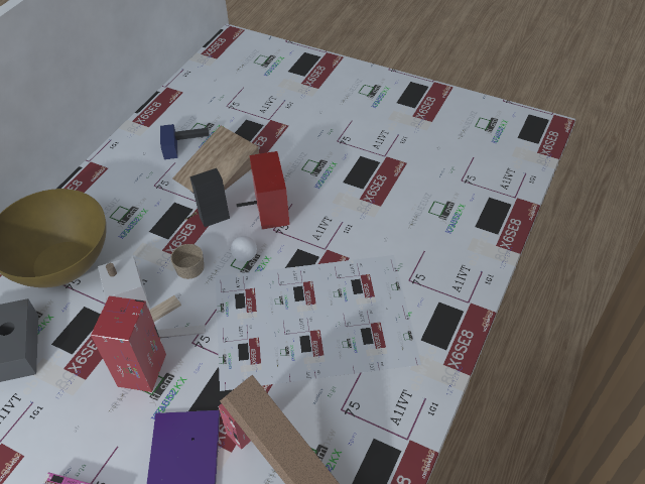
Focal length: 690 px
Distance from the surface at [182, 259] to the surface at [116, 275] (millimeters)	125
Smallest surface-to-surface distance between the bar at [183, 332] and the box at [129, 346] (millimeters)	20
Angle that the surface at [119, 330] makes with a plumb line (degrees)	90
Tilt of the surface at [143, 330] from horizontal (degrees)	90
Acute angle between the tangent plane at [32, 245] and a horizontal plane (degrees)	48
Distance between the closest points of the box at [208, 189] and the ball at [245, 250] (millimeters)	71
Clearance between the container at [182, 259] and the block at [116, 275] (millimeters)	53
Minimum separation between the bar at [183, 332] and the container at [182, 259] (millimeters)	94
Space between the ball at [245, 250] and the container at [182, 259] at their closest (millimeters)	46
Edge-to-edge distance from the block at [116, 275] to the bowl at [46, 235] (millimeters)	12
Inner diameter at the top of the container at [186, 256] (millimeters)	49
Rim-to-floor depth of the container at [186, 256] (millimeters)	28
